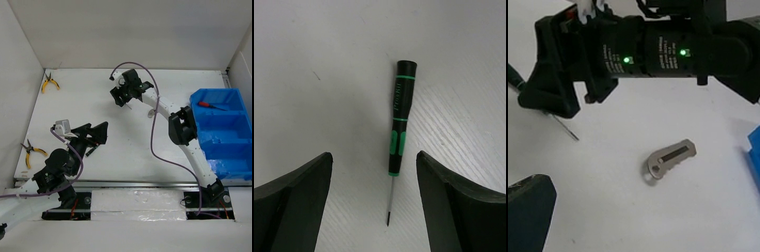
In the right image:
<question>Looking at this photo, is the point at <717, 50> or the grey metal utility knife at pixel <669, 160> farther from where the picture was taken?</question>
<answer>grey metal utility knife at pixel <669, 160></answer>
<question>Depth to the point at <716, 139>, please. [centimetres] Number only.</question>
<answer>70.2</answer>
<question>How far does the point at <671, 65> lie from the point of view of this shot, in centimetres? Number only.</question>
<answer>37.9</answer>
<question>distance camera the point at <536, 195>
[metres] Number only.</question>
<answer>0.141</answer>
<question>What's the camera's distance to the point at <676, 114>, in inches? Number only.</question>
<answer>26.9</answer>
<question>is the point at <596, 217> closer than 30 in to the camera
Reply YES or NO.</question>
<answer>YES</answer>
